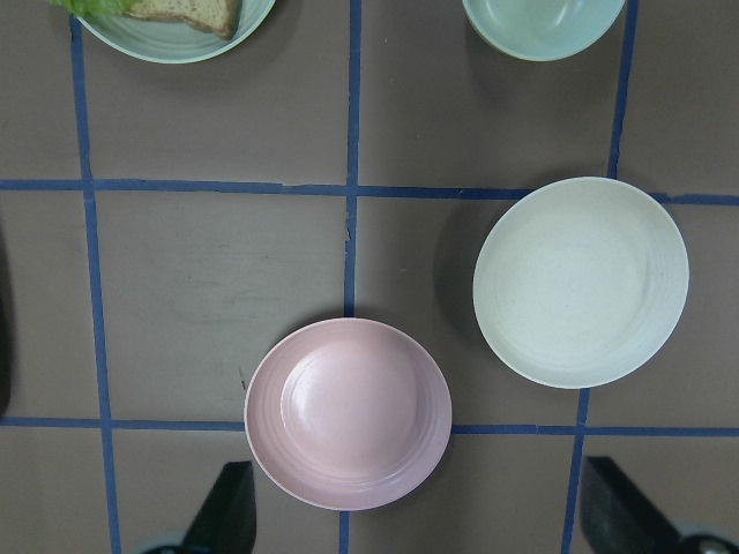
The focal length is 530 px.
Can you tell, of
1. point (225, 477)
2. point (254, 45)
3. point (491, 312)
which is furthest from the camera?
point (491, 312)

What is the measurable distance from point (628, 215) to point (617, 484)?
0.421 metres

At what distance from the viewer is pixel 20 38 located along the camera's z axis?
1.535ft

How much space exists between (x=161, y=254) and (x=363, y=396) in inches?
9.50

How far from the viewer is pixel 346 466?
1.827ft

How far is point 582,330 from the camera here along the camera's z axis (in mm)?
528

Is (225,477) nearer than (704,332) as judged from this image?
Yes

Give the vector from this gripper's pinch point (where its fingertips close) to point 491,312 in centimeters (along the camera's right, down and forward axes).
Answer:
(10.1, -2.3, 35.6)

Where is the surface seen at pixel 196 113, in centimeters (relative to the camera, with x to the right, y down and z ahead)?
(-16.1, -14.7, 48.4)

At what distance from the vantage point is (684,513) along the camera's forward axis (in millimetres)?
578

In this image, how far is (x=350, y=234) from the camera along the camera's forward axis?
0.510 meters

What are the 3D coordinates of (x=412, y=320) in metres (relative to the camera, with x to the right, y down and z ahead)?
(0.038, 0.044, 0.529)

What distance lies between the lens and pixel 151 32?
1.514 ft

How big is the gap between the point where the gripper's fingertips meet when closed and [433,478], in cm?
43.6

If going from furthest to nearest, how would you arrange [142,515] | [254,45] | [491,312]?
[142,515] > [491,312] > [254,45]

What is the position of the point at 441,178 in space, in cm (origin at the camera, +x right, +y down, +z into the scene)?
(6.3, -9.2, 50.0)

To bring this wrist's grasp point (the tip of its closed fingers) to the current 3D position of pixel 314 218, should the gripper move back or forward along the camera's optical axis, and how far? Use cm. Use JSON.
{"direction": "forward", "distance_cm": 34.5}

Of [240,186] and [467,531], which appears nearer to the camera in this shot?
[240,186]

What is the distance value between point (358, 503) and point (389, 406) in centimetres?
10.9

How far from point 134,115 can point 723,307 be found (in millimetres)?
594

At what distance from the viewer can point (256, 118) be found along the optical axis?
0.486 meters

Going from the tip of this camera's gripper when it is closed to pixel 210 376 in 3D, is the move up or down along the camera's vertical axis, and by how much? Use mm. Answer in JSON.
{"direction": "down", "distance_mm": 43}

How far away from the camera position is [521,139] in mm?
494

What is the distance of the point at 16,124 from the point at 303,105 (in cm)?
26.1

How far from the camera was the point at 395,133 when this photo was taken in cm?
49.1

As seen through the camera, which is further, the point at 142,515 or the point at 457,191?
the point at 142,515

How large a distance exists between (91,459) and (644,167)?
0.622 m
